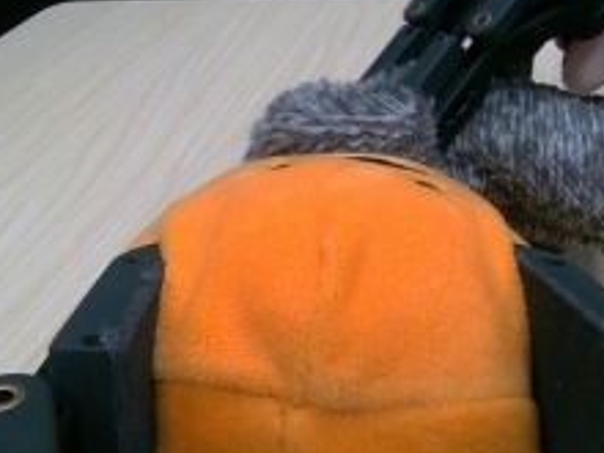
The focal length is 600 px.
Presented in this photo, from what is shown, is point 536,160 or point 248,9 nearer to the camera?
point 536,160

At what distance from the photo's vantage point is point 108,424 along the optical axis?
7.0 centimetres

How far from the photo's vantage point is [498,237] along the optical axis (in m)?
0.10

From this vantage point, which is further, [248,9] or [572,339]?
[248,9]

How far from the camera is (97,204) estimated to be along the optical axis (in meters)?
0.33

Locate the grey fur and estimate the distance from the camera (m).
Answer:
[583,168], 0.165 m

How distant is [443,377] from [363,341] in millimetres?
12

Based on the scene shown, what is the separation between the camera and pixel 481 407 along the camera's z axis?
0.262ft

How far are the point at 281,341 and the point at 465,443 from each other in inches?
1.09

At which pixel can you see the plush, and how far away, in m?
[333, 314], 0.082 m

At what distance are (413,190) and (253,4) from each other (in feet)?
1.55

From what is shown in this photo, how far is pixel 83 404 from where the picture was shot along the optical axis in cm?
6.9

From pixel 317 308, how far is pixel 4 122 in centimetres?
41.7

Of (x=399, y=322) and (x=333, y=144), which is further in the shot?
(x=333, y=144)

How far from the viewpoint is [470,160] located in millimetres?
175

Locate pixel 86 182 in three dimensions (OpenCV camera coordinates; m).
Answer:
(-0.127, -0.026, 0.348)

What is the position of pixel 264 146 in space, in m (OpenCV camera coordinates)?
(-0.011, -0.022, 0.167)

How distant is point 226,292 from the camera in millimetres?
85

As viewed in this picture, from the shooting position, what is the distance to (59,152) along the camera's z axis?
38.1 cm
